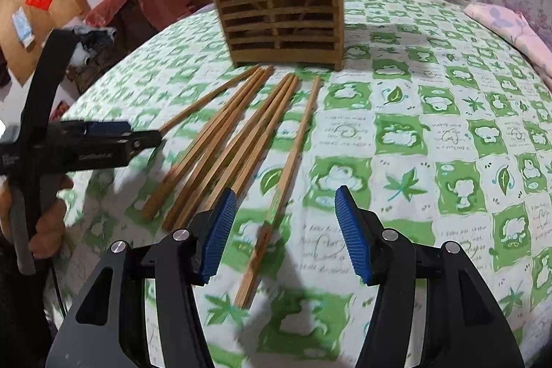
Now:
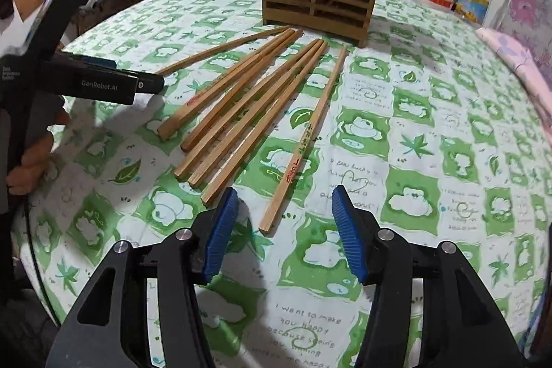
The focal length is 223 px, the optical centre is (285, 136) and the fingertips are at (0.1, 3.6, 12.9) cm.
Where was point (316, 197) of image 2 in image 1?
[288, 271]
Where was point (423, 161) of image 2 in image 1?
[413, 203]
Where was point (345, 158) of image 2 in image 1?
[320, 221]
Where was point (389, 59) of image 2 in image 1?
[370, 77]
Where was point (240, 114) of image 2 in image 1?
[212, 185]
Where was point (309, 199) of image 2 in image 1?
[282, 273]
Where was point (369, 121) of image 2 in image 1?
[347, 167]
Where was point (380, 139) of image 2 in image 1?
[360, 188]
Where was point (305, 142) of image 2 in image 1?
[274, 210]
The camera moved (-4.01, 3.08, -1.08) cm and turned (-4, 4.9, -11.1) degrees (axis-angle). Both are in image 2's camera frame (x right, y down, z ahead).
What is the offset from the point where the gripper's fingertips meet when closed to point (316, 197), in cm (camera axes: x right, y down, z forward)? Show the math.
In image 1: (288, 271)
Lens distortion: large, but it mostly cancels out here
Without the rotation = (288, 271) rotated by (4, -4.9, 11.1) degrees = (245, 248)
Disparity in x = 245 − 316 = -71 px
Pixels from centre = 245 − 285 = -40 px
Depth = (focal length × move right − pixels from centre × move ahead) / disparity = (223 × (-4.01) − (-40) × (-1.08)) / (-71) = (-894.23 − 43.2) / (-71) = -937.43 / (-71) = 13.2 cm
Right of the camera ≈ 1.9 cm
Down from the camera ≈ 3.8 cm
Offset = (right, down, depth) − fingertips = (1.9, 3.8, 13.2) − (0.1, 3.6, 12.9) = (1.8, 0.2, 0.3) cm
Between the fingers? yes
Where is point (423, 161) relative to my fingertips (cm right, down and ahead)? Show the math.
In image 1: (413, 203)
Lens distortion: too large to triangulate
Estimated depth ≈ 14.5 cm
Right of the camera ≈ 10.4 cm
Down from the camera ≈ 1.9 cm
Offset = (right, down, depth) − fingertips = (10.4, 1.9, 14.5) − (0.1, 3.6, 12.9) = (10.3, -1.7, 1.6) cm
Between the fingers? no
